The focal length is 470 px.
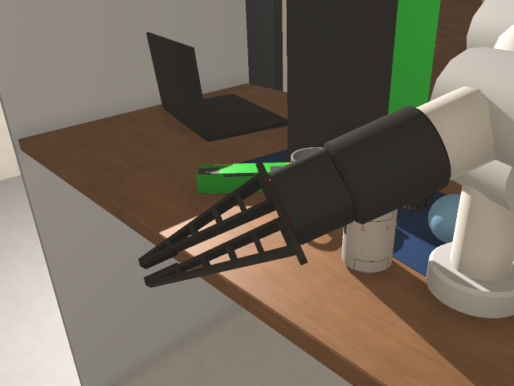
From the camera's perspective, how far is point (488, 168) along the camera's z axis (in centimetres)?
43.6

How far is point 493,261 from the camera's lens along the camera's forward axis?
1.598ft

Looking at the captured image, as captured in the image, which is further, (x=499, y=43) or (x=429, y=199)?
(x=429, y=199)

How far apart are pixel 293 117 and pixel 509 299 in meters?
0.475

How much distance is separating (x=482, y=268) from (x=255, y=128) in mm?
669

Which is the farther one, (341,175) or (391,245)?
(391,245)

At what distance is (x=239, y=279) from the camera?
1.889 feet

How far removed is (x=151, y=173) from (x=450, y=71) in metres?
0.627

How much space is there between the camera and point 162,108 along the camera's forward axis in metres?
1.295

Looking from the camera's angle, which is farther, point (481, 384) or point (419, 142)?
point (481, 384)

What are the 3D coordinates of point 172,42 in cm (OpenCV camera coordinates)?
(-18.6, -33.0, 102.1)

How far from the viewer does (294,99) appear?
0.823 meters

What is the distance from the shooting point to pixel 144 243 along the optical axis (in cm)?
144.3

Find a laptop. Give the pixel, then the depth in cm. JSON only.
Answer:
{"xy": [189, 97], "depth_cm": 104.2}

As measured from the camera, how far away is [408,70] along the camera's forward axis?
3.396m

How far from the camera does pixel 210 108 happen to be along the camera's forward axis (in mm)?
1229

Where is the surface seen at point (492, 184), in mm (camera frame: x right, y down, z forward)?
(221, -8, 436)

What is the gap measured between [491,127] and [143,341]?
1451mm
